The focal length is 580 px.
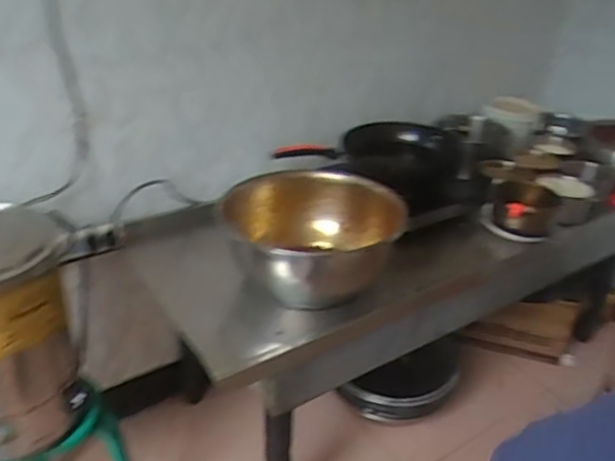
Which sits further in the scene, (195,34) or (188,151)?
(188,151)

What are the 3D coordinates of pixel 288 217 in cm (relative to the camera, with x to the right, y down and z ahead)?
(-4.4, -2.9, 134.3)

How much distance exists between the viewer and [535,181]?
1.472m

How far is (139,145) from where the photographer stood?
145.2 cm

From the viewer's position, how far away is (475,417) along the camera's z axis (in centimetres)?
159.3

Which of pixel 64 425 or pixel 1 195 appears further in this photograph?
pixel 1 195

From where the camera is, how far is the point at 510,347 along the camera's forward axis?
5.910 feet

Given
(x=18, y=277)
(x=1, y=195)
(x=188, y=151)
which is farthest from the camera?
(x=188, y=151)

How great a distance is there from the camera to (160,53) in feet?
4.336

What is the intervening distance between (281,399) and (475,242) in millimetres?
587

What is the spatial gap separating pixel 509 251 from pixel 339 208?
0.414m

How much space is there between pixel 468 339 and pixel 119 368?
101.1cm

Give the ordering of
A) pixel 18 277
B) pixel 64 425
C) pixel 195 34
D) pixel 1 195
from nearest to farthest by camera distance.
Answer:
pixel 18 277 → pixel 64 425 → pixel 1 195 → pixel 195 34

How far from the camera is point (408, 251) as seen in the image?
1.326m

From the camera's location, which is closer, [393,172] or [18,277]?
[18,277]

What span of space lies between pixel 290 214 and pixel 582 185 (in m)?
0.772

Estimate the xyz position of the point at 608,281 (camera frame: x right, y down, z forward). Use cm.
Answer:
(91.8, 15.7, 176.1)

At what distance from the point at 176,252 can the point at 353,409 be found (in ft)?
2.074

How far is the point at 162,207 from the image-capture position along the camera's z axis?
137.2 centimetres

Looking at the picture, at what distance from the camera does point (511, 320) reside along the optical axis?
1.763 m

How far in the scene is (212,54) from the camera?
4.603 feet

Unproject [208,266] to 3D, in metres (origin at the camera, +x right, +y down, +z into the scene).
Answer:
(-0.213, 0.078, 1.258)

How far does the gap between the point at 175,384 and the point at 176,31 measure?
0.913 metres
